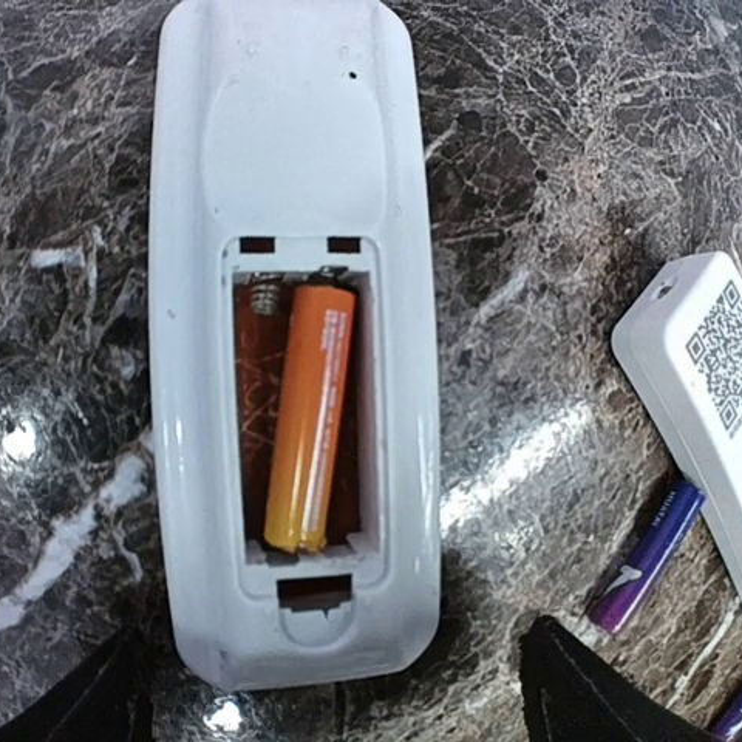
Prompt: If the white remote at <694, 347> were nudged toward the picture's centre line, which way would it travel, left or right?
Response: left

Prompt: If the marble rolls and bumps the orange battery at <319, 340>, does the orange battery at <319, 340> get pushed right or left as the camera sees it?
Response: left

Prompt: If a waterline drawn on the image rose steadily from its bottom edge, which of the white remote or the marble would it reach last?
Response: the marble

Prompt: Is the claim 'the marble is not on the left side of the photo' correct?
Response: yes

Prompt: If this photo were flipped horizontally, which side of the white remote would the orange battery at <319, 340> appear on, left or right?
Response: right

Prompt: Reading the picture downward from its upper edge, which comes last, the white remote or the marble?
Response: the white remote

